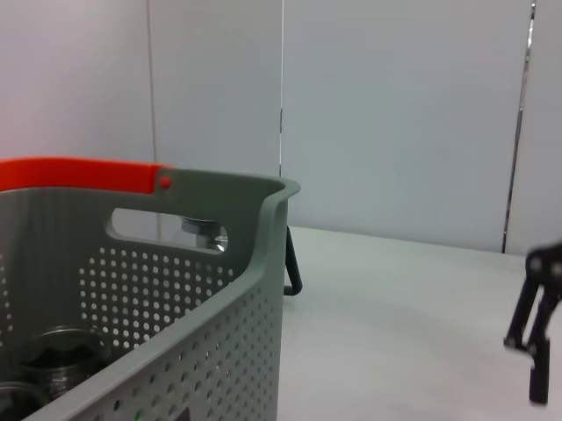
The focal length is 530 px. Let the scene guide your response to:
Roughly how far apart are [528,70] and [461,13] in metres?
0.127

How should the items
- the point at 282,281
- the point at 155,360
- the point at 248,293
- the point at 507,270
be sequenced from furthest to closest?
the point at 507,270, the point at 282,281, the point at 248,293, the point at 155,360

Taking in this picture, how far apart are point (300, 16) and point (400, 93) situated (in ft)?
0.686

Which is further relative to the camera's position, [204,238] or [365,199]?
[365,199]

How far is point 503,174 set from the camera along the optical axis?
816 mm

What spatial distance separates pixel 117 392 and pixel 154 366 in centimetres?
2.3

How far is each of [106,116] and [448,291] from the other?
0.451 meters

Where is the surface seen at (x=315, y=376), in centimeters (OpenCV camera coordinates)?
(3.6, 14.4, 47.4)

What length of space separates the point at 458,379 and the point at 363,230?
0.464 metres

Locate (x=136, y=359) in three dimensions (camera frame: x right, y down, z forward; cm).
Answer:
(-5.1, 5.4, 19.9)

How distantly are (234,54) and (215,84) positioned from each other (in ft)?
0.206

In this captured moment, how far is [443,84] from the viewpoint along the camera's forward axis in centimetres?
82.2

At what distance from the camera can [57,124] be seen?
1.606 ft

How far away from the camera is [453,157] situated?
0.839 metres

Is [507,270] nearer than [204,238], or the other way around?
[204,238]

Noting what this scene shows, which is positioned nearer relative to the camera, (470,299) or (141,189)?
(141,189)

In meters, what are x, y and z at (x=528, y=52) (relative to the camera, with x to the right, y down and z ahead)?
(0.360, -0.231, 0.770)

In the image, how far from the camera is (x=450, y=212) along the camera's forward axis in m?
0.860

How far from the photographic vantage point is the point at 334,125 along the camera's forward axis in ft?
2.968

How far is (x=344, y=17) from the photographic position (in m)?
0.857

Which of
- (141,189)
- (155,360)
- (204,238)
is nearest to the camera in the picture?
(155,360)

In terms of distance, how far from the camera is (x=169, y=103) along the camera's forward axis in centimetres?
62.8

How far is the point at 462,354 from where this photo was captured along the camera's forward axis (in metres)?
0.517
